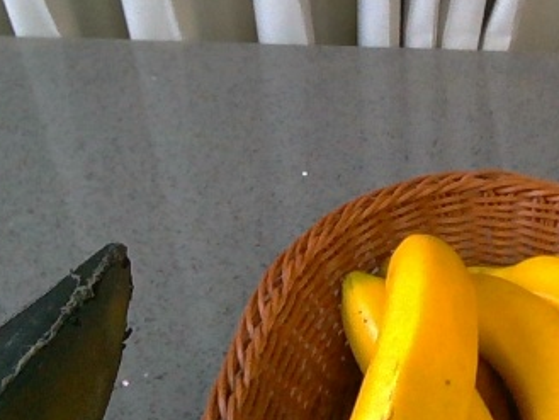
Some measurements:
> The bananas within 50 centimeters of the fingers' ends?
yep
